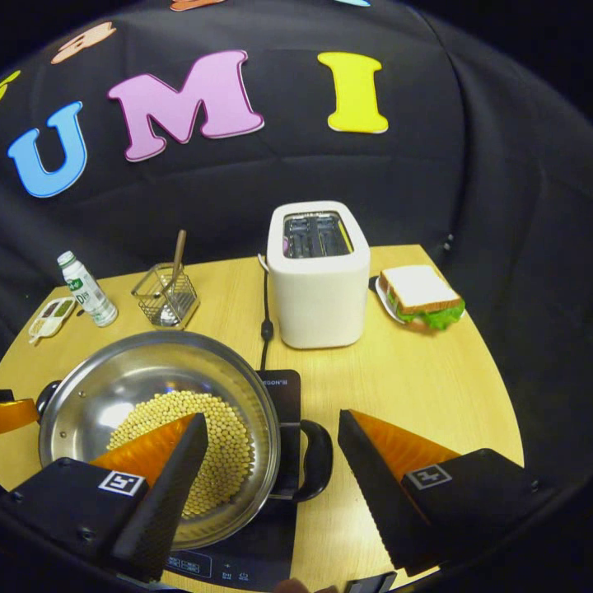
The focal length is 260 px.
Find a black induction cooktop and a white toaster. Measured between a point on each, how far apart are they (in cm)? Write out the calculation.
Black induction cooktop: pixel (280, 387), depth: about 28.8 cm
White toaster: pixel (316, 276), depth: about 27.4 cm
Gap across the image: about 14.7 cm
Depth gap = 28.8 - 27.4 = 1.4 cm
Distance = sqrt(gap across the image^2 + depth gap^2) = sqrt(14.7^2 + 1.4^2) = 14.8 cm
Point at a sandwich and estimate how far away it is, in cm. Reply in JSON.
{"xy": [421, 296], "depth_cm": 34.5}
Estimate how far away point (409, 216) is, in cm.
67.0
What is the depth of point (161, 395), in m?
0.265
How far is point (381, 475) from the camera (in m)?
0.073
